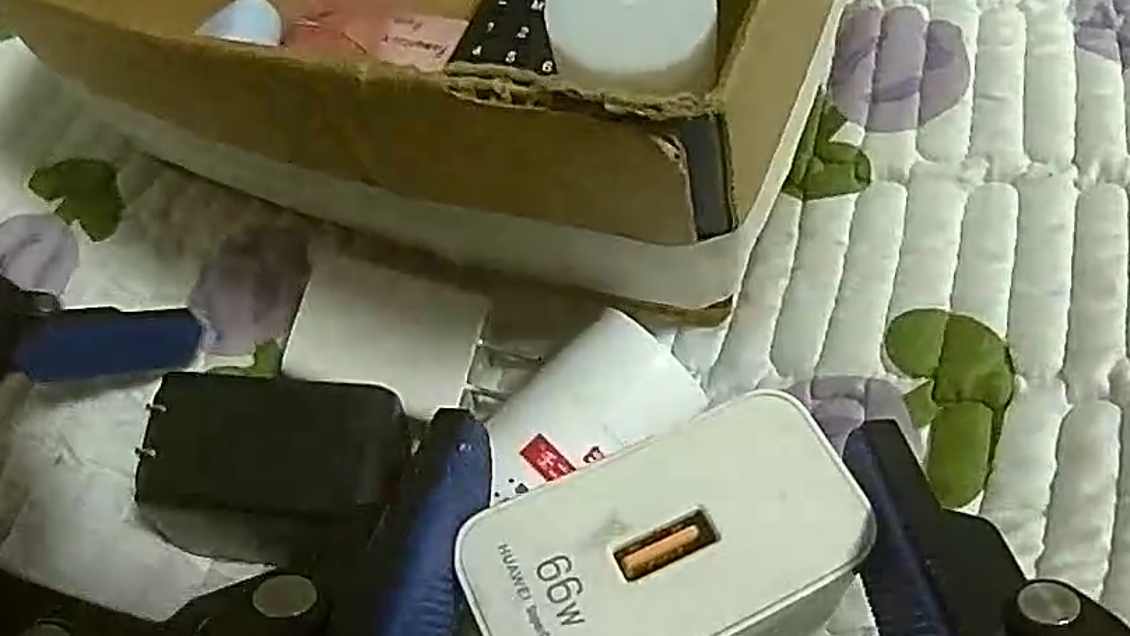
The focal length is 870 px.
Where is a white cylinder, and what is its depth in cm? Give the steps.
Position in the image: (635, 13)
Opposite edges: (544, 18), (716, 18)
Span in the image = 716 - 544 = 172 px
Physical span ≈ 3.3 cm
Depth = focal length × physical span / span in the image = 870 × 3.3 / 172 = 16.7 cm
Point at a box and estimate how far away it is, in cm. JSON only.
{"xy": [446, 125], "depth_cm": 15.4}
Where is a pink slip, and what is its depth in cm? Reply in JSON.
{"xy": [369, 34], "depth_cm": 27.2}
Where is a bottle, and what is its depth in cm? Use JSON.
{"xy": [593, 390], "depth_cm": 19.7}
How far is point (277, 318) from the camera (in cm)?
23.9
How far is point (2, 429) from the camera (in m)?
0.20
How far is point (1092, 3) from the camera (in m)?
0.25
